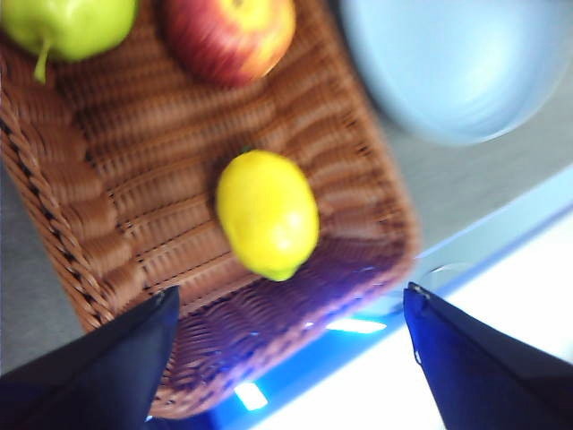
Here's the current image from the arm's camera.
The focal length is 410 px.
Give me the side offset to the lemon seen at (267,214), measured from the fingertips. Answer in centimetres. Roughly 1.4 cm left for the lemon seen at (267,214).
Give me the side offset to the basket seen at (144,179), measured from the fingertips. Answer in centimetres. Roughly 9.2 cm left for the basket seen at (144,179).
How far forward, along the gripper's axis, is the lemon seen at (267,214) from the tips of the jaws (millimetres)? That'd be 97 mm.
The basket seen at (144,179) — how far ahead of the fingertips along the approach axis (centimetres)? The basket seen at (144,179) is 13.0 cm ahead.
